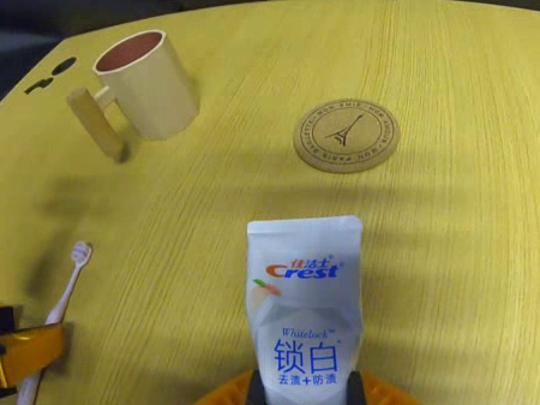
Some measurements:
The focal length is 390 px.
If the robot kept only the right half of the image, would the cup still be visible?
1. yes
2. no
-> 2
The cup never gets reached by a sideways scan starting at the image centre if the scan goes which way, left or right?
1. right
2. left
-> 1
